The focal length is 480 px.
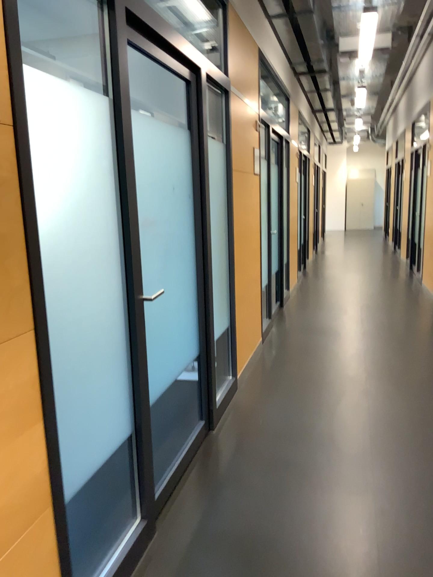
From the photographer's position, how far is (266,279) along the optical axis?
4656 millimetres

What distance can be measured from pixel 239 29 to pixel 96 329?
2865mm

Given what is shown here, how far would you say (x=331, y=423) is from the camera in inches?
116

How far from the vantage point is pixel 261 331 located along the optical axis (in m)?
4.63

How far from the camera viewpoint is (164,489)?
229 centimetres

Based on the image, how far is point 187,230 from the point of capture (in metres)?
2.56

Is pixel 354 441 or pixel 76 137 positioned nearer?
pixel 76 137

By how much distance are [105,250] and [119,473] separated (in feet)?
4.41

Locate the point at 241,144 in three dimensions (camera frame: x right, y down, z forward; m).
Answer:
(0.18, -1.06, 3.54)

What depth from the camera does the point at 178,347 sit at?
2502mm

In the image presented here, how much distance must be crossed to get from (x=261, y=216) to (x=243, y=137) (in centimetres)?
90

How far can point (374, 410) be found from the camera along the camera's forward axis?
10.2ft

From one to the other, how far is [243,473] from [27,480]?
4.80 feet

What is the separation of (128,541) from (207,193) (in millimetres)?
1748

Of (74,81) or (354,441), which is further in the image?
(354,441)

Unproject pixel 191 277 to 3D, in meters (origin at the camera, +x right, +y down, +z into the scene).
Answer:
(-0.14, -0.05, 2.66)

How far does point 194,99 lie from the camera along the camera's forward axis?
2.54 meters

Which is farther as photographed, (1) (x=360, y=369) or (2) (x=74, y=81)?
(1) (x=360, y=369)

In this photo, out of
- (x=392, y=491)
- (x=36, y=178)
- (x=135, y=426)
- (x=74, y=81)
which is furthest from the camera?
(x=392, y=491)

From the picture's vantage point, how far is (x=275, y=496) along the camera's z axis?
226 cm

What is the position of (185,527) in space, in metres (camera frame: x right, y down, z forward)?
(-0.14, 1.04, 2.06)

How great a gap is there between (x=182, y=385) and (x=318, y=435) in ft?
3.75

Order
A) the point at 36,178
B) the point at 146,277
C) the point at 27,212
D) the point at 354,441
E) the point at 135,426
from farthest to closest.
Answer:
the point at 354,441 > the point at 146,277 > the point at 135,426 > the point at 36,178 > the point at 27,212
